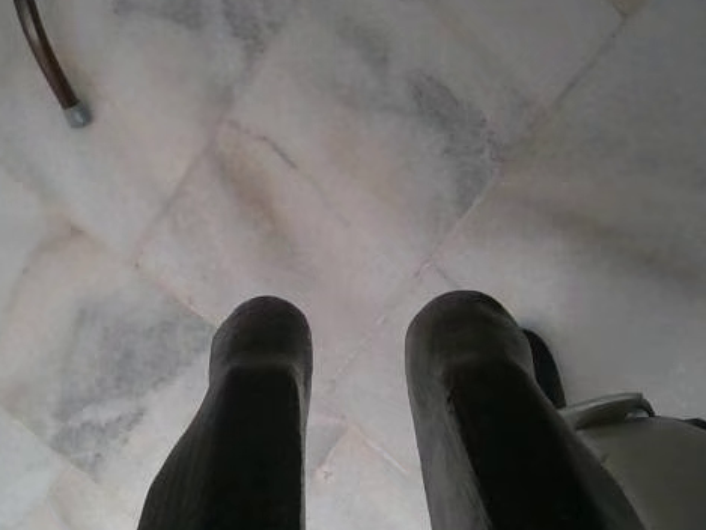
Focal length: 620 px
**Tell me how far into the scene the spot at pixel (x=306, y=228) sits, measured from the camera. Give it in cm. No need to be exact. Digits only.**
61

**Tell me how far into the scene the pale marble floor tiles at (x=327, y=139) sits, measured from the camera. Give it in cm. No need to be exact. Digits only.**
61

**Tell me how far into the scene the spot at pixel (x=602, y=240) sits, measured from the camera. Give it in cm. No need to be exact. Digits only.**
57

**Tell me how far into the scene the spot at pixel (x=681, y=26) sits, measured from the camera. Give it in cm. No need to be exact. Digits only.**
57

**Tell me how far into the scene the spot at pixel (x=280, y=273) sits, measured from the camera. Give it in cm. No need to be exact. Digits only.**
61

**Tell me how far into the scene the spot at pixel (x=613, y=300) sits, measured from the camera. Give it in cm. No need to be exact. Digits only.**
57

